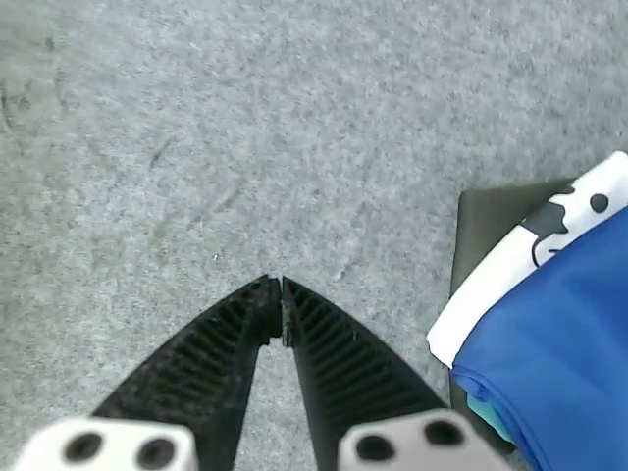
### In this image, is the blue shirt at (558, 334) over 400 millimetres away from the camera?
no

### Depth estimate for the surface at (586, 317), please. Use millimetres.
202 millimetres

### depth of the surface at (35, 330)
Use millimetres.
272 millimetres

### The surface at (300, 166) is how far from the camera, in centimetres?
26.3 centimetres

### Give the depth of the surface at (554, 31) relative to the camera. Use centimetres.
25.8 centimetres

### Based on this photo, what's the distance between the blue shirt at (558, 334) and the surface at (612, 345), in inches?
0.9 inches

